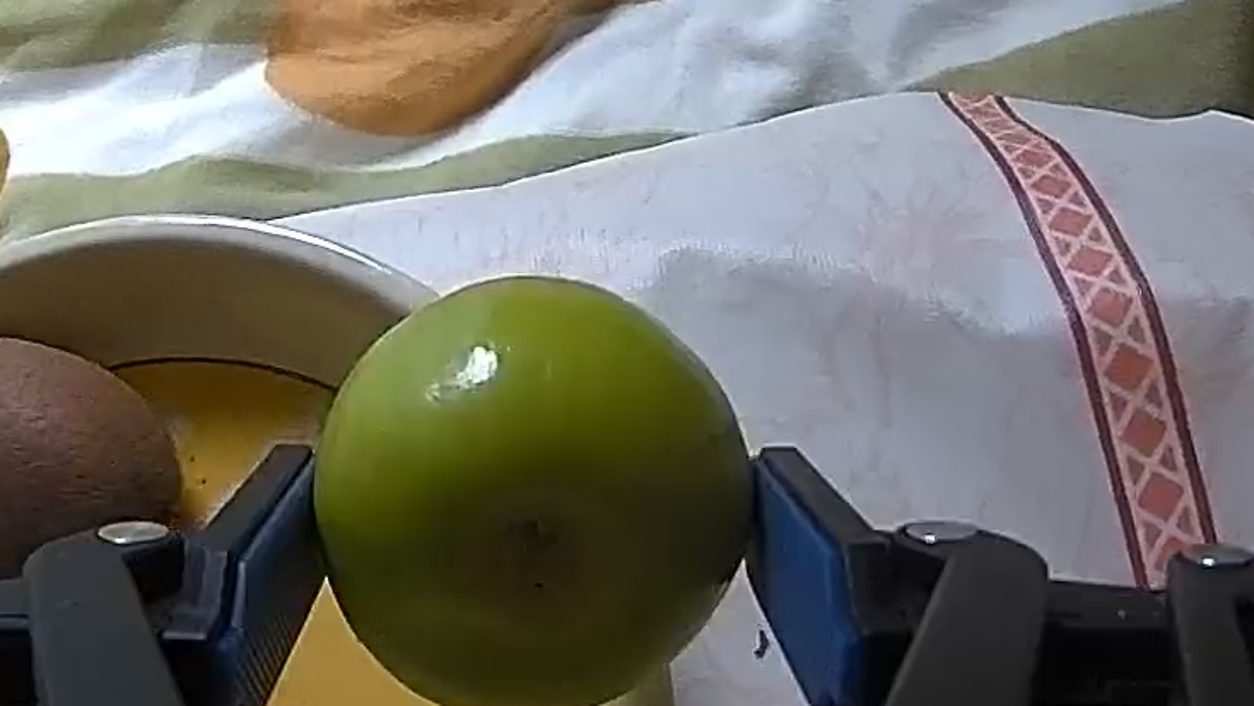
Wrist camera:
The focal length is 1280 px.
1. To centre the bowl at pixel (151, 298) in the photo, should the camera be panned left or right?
left
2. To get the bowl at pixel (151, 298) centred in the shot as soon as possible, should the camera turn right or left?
left
